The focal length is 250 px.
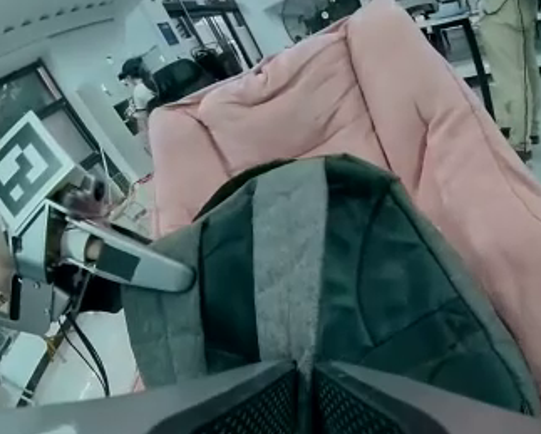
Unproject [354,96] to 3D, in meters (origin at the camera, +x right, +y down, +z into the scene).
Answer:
(0.172, -0.262, 0.499)

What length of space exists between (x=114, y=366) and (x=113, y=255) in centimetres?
208.4

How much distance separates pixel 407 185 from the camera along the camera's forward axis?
0.440m

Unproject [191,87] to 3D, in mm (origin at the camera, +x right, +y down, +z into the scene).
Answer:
(-498, -796, 1493)

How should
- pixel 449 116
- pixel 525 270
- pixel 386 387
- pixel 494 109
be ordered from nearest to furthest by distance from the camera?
pixel 386 387 → pixel 525 270 → pixel 449 116 → pixel 494 109

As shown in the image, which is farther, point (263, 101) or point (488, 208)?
point (263, 101)

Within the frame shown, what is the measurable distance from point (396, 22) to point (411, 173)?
30.1cm

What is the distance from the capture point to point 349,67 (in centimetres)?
49.3

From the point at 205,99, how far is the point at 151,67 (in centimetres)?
347.4

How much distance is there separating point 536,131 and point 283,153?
4.562ft

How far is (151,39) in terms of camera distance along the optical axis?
3.630m

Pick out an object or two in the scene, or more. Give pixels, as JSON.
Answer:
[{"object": "backpack", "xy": [379, 277]}]

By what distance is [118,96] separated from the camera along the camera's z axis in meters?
2.785

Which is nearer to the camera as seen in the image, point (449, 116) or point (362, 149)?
point (449, 116)

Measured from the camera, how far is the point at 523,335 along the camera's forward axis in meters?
0.151

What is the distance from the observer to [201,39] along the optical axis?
4.412 metres

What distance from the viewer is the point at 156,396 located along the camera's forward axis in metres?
0.068

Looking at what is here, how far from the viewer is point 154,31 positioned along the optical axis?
368.7cm
